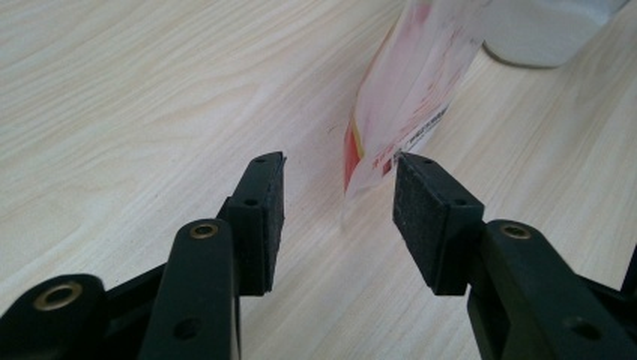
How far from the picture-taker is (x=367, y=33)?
25.1 cm

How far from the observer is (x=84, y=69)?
0.668ft

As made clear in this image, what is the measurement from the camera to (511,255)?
0.066 m

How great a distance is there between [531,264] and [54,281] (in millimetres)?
91

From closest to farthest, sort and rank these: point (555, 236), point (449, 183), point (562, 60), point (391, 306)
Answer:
point (449, 183), point (391, 306), point (555, 236), point (562, 60)

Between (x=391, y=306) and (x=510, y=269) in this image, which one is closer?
(x=510, y=269)

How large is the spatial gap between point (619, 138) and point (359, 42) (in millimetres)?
196

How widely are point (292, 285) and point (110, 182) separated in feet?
0.362

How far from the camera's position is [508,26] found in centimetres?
23.3

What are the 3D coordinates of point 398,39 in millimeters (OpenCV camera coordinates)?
(28, -49, 112)

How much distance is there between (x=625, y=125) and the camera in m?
0.235

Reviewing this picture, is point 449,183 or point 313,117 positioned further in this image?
point 313,117

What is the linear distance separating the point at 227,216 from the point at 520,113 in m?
0.230

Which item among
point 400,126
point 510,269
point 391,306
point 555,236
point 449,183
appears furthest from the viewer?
point 555,236

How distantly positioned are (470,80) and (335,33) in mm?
106

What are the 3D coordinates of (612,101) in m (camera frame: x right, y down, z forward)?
(0.223, -0.060, 0.246)

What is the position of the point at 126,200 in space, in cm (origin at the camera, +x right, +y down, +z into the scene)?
(-9.9, 1.0, 16.8)

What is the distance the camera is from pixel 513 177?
0.662 feet

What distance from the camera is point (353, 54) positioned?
23.8 centimetres

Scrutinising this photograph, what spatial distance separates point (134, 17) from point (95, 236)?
0.532 feet

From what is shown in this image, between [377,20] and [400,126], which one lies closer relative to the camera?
[400,126]

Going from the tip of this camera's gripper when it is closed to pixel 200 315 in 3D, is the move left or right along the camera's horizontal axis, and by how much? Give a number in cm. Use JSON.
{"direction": "left", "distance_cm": 2.9}

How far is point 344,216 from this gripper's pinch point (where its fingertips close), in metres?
0.068

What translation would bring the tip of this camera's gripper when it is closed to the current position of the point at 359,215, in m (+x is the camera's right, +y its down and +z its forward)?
(0.013, 0.017, 0.067)

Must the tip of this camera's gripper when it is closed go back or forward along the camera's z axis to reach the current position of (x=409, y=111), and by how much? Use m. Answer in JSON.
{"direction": "forward", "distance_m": 0.023}

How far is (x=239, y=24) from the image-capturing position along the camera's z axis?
0.784ft

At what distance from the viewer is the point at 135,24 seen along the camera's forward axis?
0.227 m
